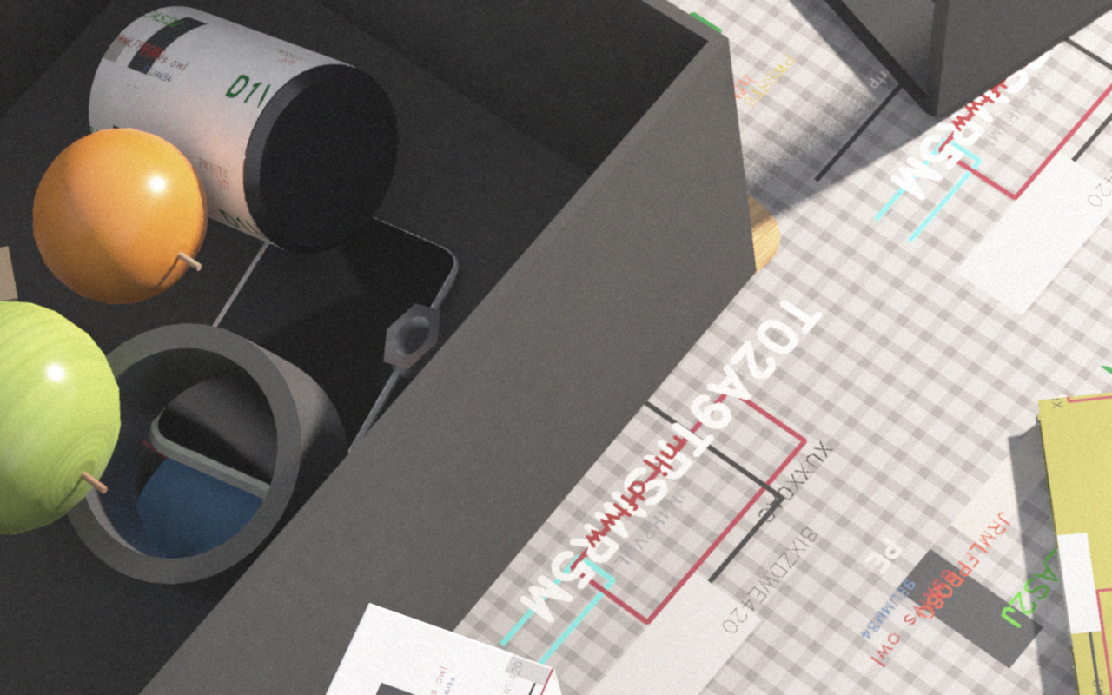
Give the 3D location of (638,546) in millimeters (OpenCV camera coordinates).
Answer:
(31, 75, 1389)

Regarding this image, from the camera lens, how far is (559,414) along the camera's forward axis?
1349 mm

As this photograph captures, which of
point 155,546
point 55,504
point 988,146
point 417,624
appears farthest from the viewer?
point 988,146

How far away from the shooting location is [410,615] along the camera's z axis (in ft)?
4.385

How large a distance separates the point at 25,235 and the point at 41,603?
0.163 meters

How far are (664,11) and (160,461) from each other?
0.837ft

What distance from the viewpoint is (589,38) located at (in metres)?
1.357

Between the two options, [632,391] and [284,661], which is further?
[632,391]

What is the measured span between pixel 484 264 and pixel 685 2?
0.475 feet

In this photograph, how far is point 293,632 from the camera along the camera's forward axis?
125.7 cm

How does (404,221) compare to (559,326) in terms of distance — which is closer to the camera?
(559,326)

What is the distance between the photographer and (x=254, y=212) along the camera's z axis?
1.373 metres

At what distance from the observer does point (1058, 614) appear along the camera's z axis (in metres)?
1.358

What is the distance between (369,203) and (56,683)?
0.713 feet

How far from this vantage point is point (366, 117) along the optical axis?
4.570 feet

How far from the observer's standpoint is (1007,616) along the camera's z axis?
4.461 ft

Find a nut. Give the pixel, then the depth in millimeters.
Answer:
(417, 339), 1401 millimeters

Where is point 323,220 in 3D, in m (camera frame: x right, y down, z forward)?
(-0.088, -0.048, 1.393)
